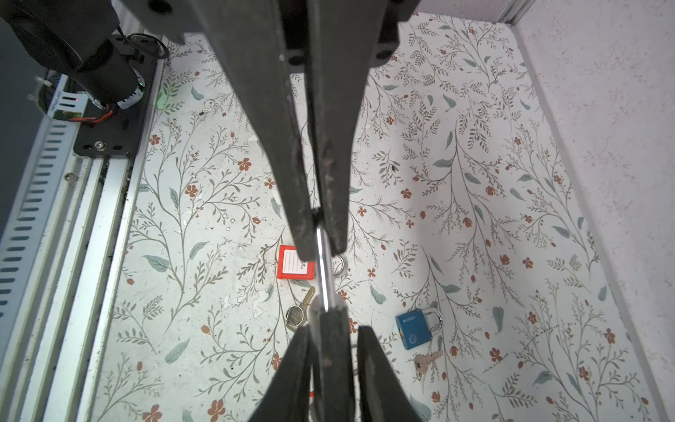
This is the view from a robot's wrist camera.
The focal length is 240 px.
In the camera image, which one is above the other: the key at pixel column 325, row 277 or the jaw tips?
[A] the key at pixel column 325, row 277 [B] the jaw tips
A
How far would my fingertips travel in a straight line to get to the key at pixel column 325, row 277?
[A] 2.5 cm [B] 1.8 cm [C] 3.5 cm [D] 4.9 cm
C
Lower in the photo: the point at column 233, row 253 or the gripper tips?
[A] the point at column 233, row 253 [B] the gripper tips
B
